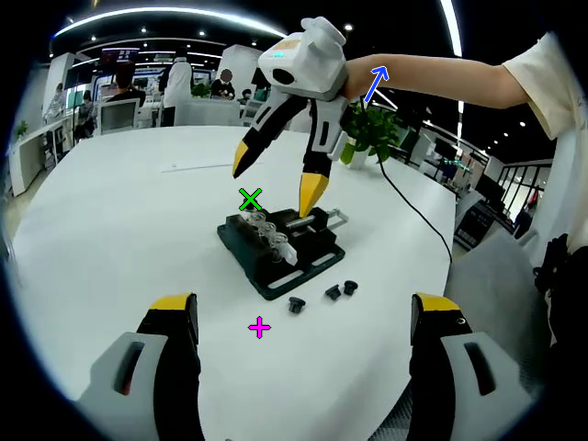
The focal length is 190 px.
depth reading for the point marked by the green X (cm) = 24.4
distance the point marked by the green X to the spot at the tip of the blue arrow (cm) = 24.5
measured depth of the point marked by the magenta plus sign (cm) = 16.5
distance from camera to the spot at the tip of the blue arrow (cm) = 17.9
